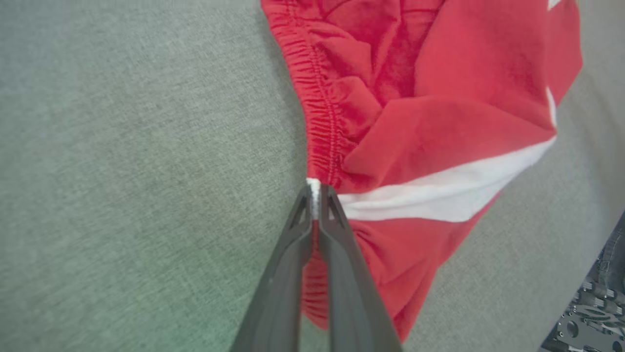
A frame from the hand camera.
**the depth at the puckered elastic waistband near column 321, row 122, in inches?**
4.6

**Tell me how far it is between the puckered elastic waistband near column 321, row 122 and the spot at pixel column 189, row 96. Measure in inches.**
2.8

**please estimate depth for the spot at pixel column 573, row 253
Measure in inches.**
6.7

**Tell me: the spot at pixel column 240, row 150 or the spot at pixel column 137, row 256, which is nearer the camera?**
spot at pixel column 137, row 256

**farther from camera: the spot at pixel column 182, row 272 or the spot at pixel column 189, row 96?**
spot at pixel column 189, row 96

